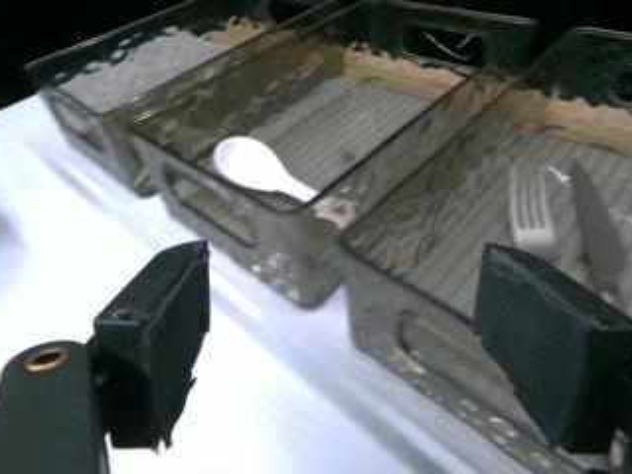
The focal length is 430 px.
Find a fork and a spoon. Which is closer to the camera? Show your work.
Fork: pixel (532, 222), depth ≈ 26.9 cm
Spoon: pixel (245, 162), depth ≈ 32.9 cm
Comparison: 26.9 < 32.9
Closer: fork
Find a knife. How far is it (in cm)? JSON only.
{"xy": [607, 255], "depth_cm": 24.4}
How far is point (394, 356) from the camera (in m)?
0.200
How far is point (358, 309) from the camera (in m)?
0.196
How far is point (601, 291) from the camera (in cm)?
22.8
